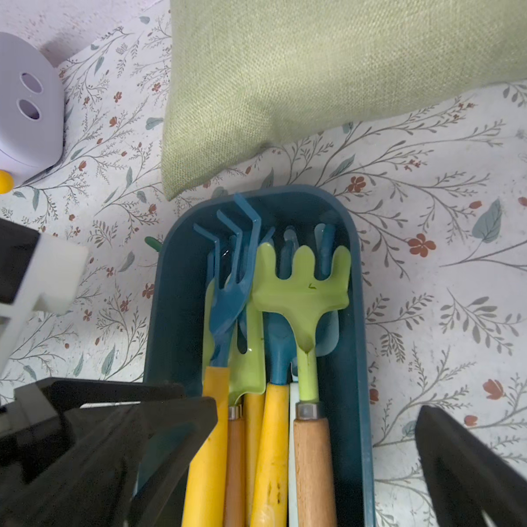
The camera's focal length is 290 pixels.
* **TCP to the green cushion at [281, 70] along tool axis:** 16.4 cm
* **remaining stroke from the fingertips to the dark teal storage box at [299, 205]:** 15.9 cm
* **fingertip centering move for the green cushion:** 0.1 cm left; 10.5 cm up
* **shift to point the fingers at the dark teal storage box:** 1.3 cm right; 2.0 cm up
